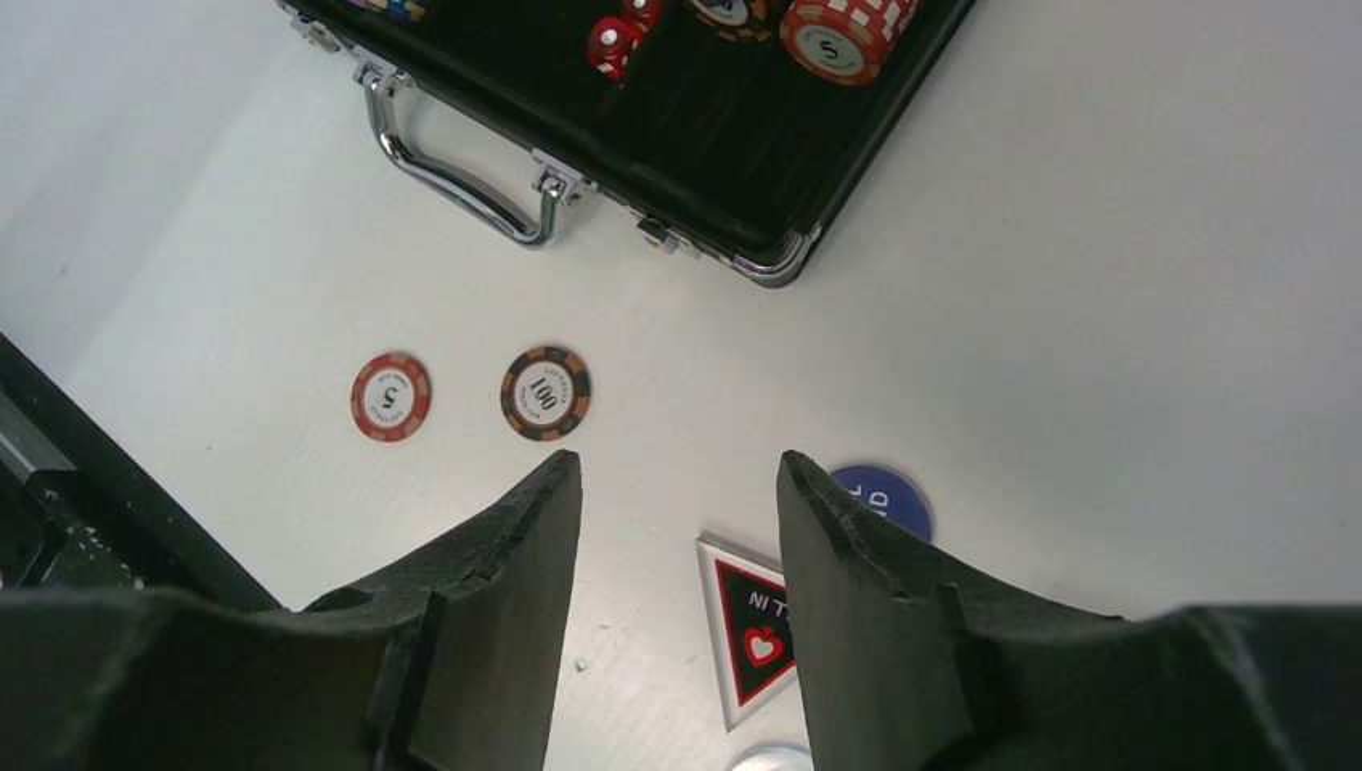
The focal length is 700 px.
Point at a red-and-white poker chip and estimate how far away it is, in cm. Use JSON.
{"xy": [389, 394], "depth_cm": 31.1}
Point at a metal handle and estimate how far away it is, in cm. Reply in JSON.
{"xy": [381, 79], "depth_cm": 29.5}
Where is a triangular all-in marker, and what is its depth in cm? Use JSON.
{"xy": [744, 587], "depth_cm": 26.1}
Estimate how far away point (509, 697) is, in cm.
8.5
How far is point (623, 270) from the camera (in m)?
0.291
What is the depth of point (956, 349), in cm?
25.4
